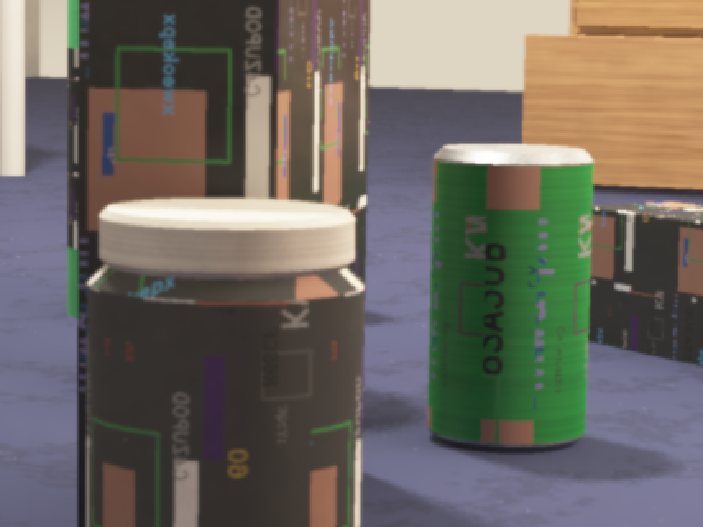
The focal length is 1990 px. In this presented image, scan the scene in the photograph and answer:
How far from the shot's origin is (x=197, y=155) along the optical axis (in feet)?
1.90

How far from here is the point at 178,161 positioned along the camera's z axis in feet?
1.90

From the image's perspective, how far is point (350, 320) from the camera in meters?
0.52

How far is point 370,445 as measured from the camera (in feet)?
2.68

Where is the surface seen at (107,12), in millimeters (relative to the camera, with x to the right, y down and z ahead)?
(-71, -73, 578)

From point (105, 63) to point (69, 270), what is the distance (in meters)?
0.59

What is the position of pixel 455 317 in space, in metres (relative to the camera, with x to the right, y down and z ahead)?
(0.042, 0.022, 0.803)

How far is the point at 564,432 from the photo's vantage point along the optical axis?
0.81 metres

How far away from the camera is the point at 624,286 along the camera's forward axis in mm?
1066

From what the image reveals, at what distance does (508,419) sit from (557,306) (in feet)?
0.16

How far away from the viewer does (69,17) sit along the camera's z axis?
1.14 metres

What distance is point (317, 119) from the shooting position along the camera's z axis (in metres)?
0.64
